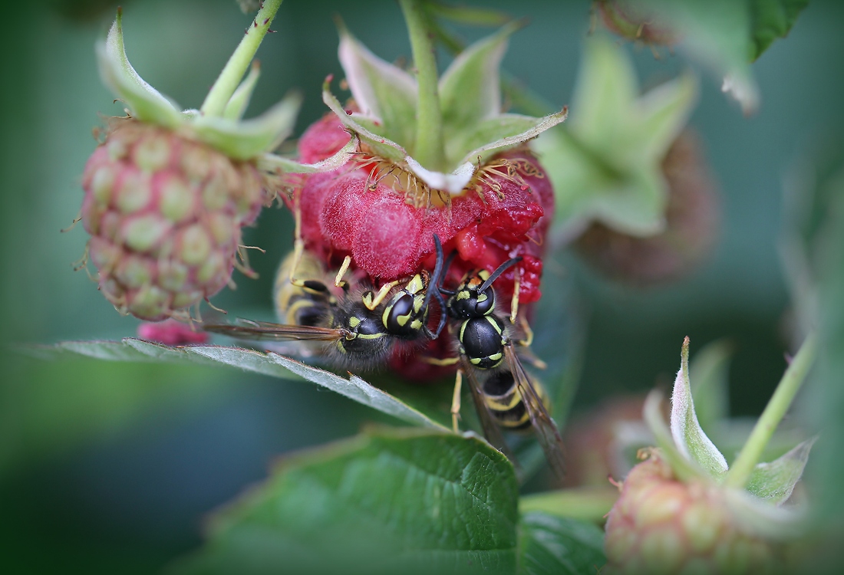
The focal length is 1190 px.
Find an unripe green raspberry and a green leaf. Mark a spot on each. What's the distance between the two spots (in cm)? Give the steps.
Unripe green raspberry: at (165, 218), depth ≈ 8.2 cm
Green leaf: at (246, 364), depth ≈ 9.1 cm
Gap in the image plane ≈ 1.2 cm
Depth gap = 9.1 - 8.2 = 0.9 cm
Total distance = √(gap in the image plane² + depth gap²) = √(1.2² + 0.9²) = 1.5 cm
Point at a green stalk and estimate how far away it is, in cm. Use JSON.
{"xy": [773, 415], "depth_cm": 8.8}
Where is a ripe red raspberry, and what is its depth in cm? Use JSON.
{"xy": [416, 212], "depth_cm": 9.2}
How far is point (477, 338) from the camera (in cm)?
10.2
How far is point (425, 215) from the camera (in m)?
0.093
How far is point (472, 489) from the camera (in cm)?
9.3
